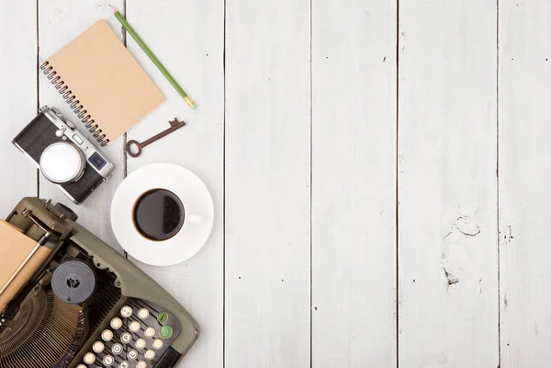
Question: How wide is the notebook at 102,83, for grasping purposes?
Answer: 11.3 centimetres

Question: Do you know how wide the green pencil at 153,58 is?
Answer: 0.7 centimetres

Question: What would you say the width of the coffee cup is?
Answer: 7.2 centimetres

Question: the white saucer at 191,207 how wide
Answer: 14.3 centimetres

